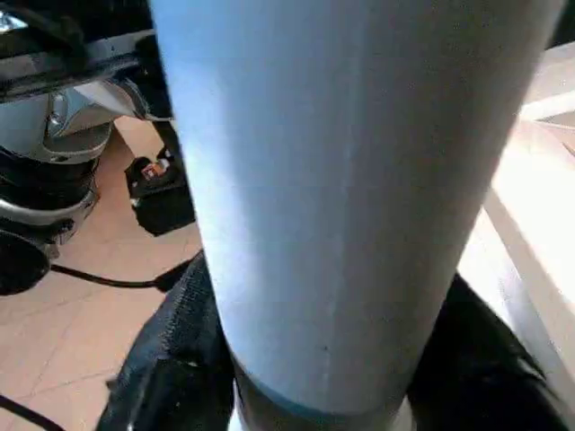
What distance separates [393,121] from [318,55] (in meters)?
0.011

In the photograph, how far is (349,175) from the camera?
42 mm

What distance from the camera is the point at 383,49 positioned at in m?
0.035

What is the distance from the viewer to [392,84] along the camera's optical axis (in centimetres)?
3.6

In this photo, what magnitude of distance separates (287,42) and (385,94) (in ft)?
0.038

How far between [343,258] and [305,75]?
25 millimetres

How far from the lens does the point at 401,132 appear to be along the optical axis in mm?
39

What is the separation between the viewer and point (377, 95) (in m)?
0.037

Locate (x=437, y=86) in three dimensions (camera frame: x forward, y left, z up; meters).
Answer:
(0.037, -0.016, 0.014)

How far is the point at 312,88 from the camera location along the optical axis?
3.7 centimetres

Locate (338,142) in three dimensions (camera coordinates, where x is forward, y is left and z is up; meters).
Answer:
(0.040, -0.006, 0.009)

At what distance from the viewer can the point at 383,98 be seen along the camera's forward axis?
0.037 metres

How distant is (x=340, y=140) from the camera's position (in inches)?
1.57

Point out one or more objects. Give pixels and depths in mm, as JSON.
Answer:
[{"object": "leg", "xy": [341, 180], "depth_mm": 43}]
